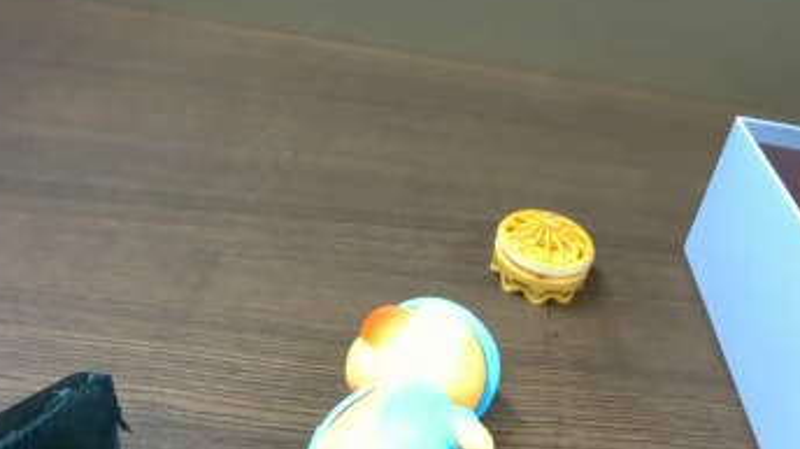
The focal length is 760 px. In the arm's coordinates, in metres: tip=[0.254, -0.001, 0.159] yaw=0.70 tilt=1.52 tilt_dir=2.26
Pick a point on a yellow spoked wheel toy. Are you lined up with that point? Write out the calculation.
Yellow spoked wheel toy: at (543, 245)
Where the gripper would land if lowered vertically: below the image
Gap right in the image: about 0.061 m
Gap up in the image: about 0.244 m
Image right, in the arm's axes = (cos(yaw), sin(yaw)) = (cos(0.70), sin(0.70)) = (0.765, 0.644)
Image up, in the arm's axes = (-sin(yaw), cos(yaw)) = (-0.644, 0.765)
Move = gap right * image right + gap up * image up = 0.061 * (0.765, 0.644) + 0.244 * (-0.644, 0.765) = (-0.110, 0.226) m
Target = tip + move = (0.254, -0.001) + (-0.110, 0.226) = (0.144, 0.225) m
Distance to move = sqrt((-0.110)^2 + 0.226^2) = 0.251 m
Lined up (within 0.02 m)? 0.251 >= 0.02, so no
